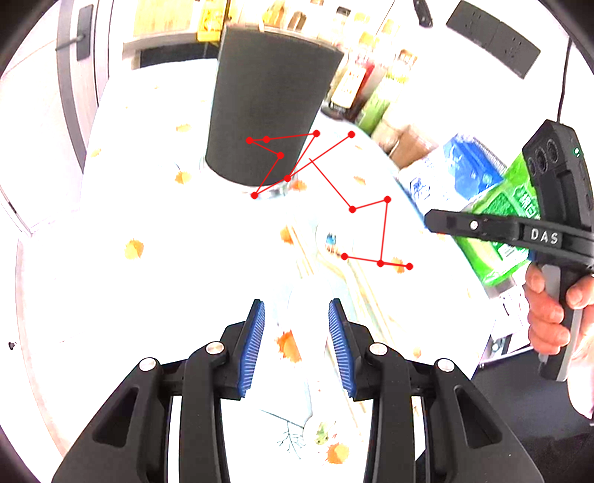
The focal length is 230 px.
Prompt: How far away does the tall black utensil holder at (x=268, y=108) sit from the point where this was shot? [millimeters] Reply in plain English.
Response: That's 154 mm.

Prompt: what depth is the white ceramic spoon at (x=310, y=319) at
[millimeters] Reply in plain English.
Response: 170 mm, roughly.

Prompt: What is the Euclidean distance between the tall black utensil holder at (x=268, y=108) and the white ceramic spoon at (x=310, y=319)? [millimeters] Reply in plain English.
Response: They're about 167 mm apart.

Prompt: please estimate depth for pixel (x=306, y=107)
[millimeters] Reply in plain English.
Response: Roughly 166 mm.

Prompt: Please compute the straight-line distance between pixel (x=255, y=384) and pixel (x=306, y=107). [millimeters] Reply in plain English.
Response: Approximately 223 mm.

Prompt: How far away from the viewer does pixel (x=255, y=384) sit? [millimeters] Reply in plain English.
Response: About 147 mm from the camera.

